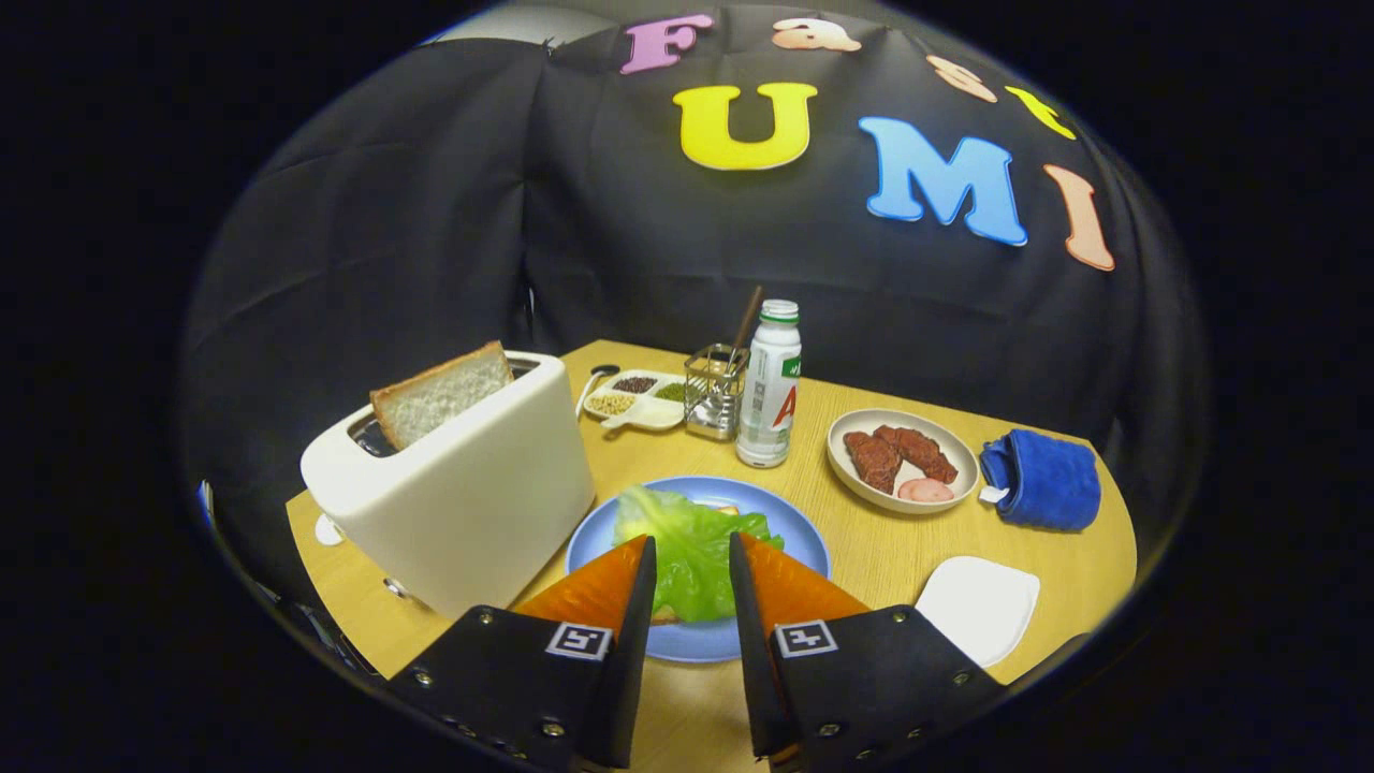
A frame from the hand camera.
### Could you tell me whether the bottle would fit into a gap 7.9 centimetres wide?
yep

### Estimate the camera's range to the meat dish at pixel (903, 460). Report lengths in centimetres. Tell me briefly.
Roughly 38.5 centimetres.

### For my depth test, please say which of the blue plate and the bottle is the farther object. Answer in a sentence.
The bottle is farther.

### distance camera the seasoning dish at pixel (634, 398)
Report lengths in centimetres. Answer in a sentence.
I'd say 56.6 centimetres.

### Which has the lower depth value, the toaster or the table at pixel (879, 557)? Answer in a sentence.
The toaster is closer.

